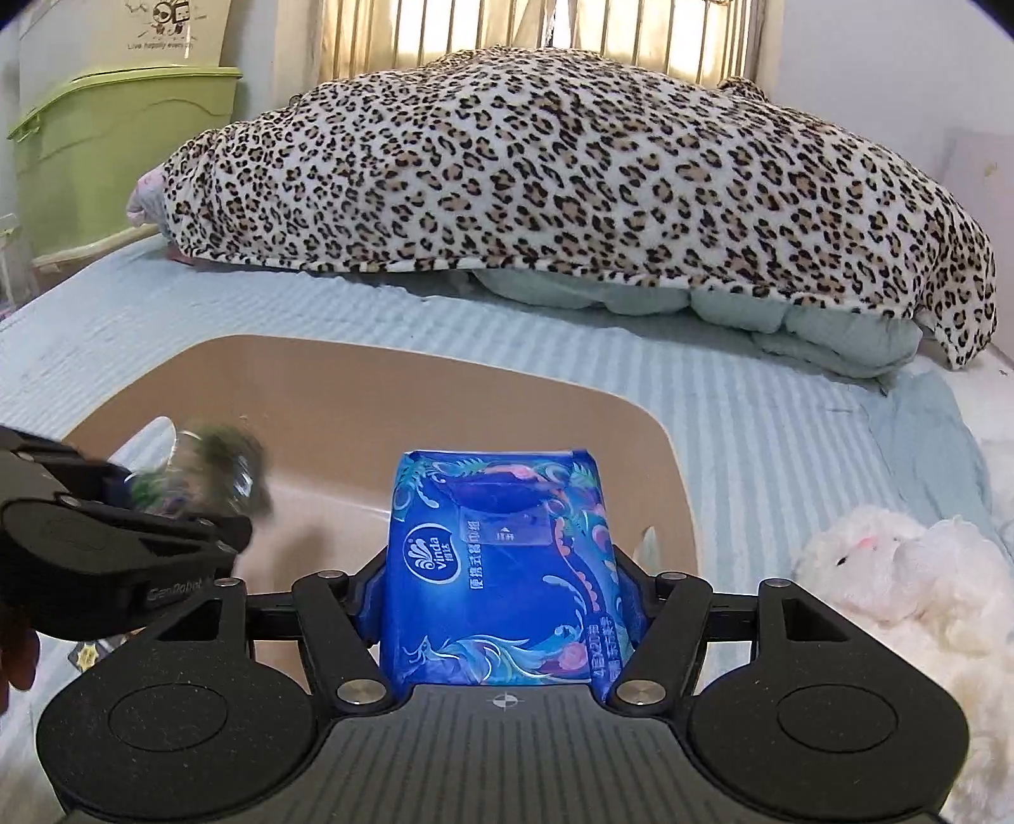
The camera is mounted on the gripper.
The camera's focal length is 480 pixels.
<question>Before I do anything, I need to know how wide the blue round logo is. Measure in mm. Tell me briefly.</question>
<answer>Roughly 12 millimeters.</answer>
